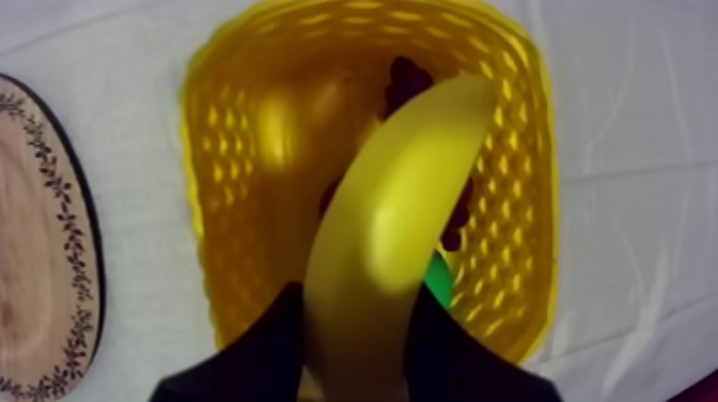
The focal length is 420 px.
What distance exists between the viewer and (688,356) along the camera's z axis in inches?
14.43

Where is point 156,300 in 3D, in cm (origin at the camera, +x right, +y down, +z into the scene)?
(-15.8, 7.3, 27.0)

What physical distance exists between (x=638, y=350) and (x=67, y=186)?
0.531 m

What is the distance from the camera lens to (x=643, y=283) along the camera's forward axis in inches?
13.08

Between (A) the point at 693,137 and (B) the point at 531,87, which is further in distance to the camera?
(A) the point at 693,137

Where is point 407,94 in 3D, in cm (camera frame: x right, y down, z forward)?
(2.1, -6.3, 23.5)

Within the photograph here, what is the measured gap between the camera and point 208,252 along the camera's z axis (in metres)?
0.169

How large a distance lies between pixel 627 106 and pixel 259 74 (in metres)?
0.298

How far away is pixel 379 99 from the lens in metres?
0.267

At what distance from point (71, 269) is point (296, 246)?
0.584 feet

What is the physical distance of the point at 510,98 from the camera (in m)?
0.222

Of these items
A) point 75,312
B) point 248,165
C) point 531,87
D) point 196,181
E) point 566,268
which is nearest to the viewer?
point 196,181

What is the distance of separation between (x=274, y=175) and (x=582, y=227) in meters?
0.245

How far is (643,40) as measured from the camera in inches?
11.74

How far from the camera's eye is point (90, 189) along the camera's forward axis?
0.252 m

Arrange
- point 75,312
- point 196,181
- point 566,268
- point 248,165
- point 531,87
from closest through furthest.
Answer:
1. point 196,181
2. point 531,87
3. point 248,165
4. point 75,312
5. point 566,268

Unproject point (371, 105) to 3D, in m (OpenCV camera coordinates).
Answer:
(0.000, -0.063, 0.267)

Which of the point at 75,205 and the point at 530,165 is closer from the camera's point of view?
the point at 530,165

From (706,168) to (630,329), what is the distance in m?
0.187

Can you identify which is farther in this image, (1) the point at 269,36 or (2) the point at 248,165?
(2) the point at 248,165

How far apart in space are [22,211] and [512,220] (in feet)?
1.172

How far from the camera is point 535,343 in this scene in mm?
206

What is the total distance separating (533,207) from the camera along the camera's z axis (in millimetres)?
218
